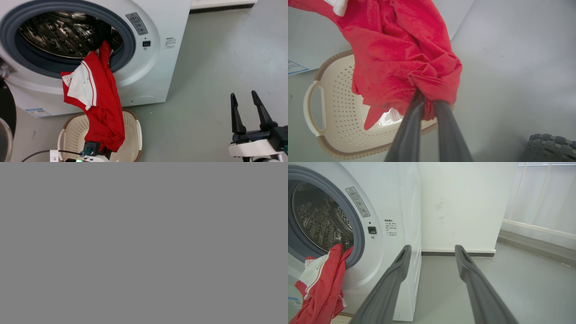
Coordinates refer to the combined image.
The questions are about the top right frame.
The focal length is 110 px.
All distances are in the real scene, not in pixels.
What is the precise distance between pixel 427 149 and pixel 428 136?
38 millimetres

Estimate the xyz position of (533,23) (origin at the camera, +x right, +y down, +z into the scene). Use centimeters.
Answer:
(63.8, -34.4, 65.3)

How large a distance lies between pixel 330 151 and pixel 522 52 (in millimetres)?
788

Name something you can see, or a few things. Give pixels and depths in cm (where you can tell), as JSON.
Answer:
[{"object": "clothes", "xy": [400, 56]}, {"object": "basket", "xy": [342, 90], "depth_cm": 27.8}]

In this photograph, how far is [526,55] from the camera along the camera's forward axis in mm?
550

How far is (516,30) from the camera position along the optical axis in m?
0.60

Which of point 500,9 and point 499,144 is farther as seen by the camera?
point 500,9

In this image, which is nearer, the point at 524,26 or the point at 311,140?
the point at 311,140

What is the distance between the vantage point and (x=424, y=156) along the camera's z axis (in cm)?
35.5

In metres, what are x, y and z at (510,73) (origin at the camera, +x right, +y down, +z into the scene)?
(0.366, -0.022, 0.502)

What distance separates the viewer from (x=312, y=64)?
35.0 centimetres

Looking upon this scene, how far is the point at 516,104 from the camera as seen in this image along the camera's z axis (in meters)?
0.46

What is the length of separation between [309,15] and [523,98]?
73.4 centimetres

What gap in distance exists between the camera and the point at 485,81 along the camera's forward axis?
1.552 ft

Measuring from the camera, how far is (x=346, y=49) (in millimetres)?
336

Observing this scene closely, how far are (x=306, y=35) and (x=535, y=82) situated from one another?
83.5 centimetres

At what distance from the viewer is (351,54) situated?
0.900 ft

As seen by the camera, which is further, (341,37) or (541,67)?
(541,67)
